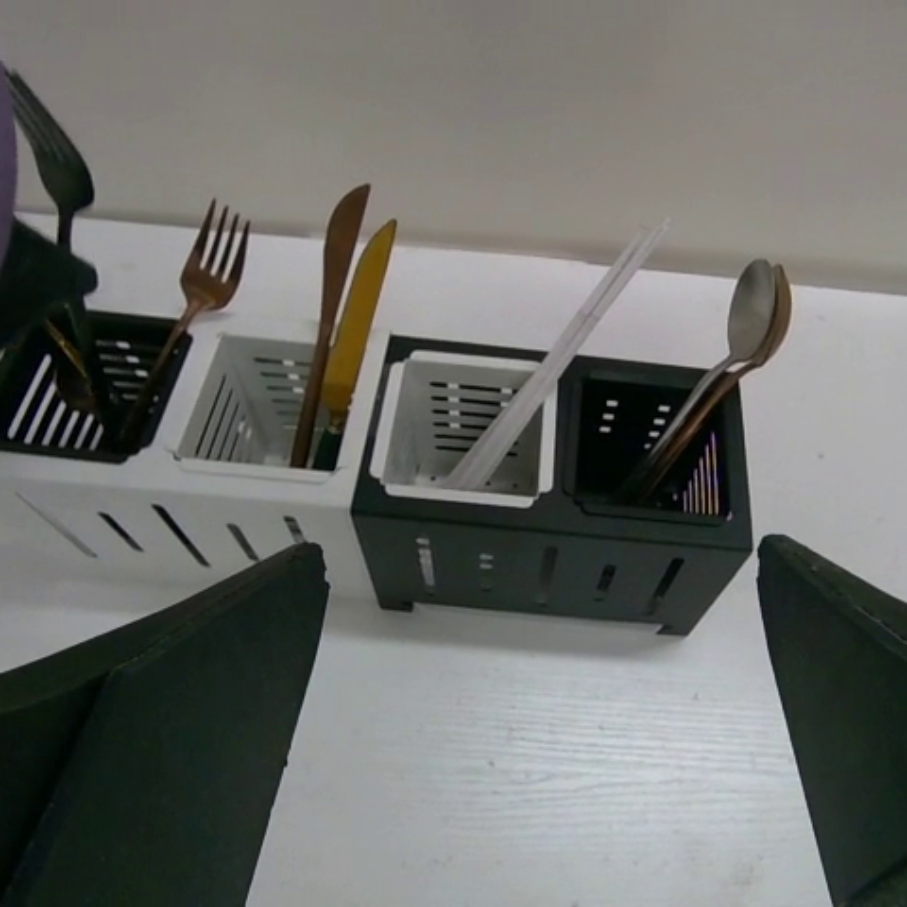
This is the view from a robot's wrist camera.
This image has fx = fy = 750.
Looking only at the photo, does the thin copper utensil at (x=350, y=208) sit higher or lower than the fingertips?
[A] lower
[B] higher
[B]
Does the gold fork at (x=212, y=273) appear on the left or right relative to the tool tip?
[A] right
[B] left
[B]
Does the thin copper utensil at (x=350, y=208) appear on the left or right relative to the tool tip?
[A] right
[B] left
[B]
